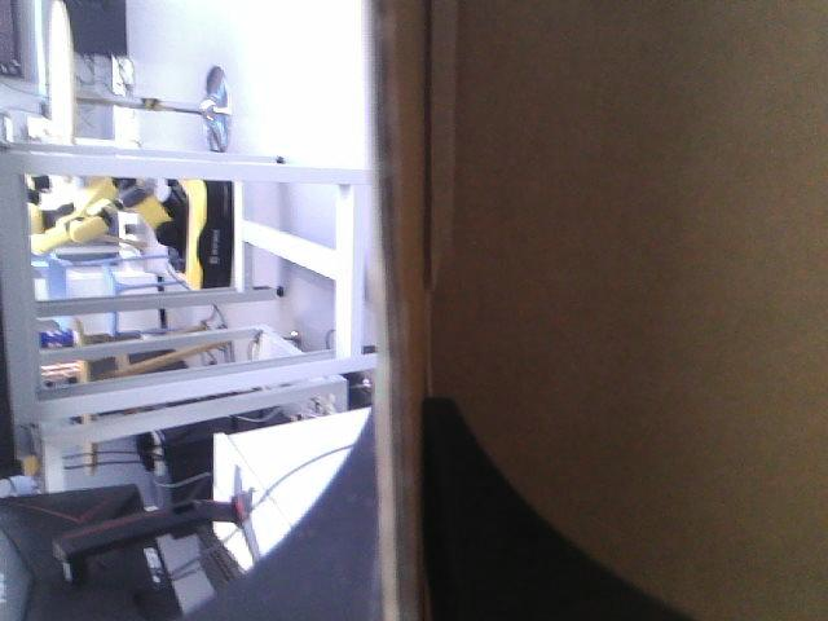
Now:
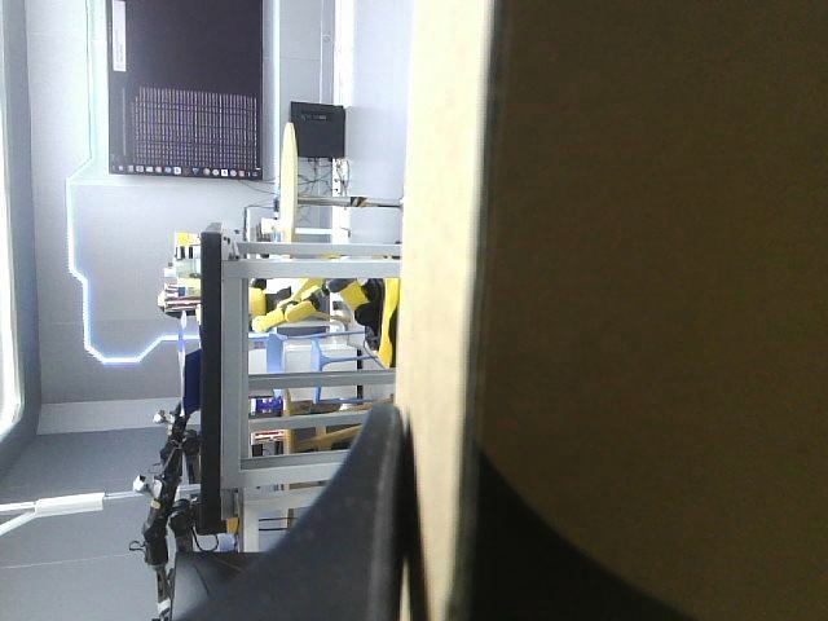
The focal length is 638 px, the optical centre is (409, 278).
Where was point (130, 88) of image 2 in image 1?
out of view
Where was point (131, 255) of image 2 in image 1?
out of view
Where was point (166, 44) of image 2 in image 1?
out of view
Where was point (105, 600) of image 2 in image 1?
out of view
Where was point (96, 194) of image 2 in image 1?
out of view
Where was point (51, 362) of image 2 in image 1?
out of view
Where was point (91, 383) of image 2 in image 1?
out of view
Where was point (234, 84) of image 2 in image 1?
out of view
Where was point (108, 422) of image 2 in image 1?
out of view
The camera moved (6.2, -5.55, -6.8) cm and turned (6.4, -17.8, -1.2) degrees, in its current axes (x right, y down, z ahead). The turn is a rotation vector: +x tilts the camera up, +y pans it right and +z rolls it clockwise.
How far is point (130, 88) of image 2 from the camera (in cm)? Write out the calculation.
Match in image 1: out of view, so can't triangulate
Depth by eye ≈ 439.9 cm
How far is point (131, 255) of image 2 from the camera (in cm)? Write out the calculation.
Match in image 1: out of view, so can't triangulate
Depth by eye ≈ 462.8 cm
